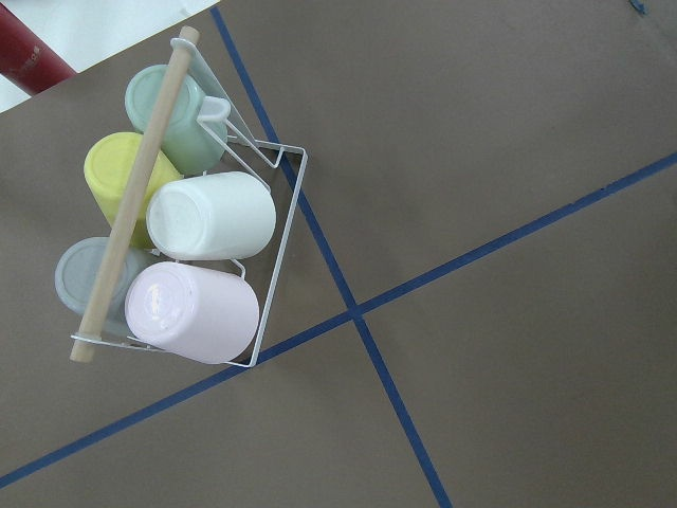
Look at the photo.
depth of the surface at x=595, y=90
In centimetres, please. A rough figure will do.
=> about 50cm
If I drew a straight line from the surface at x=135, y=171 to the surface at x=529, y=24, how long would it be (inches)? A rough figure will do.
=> about 17in
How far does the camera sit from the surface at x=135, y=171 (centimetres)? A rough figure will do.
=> about 35cm
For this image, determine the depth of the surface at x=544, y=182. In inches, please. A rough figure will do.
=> about 19in
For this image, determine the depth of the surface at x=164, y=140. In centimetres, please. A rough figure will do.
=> about 38cm
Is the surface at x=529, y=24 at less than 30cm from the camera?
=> no
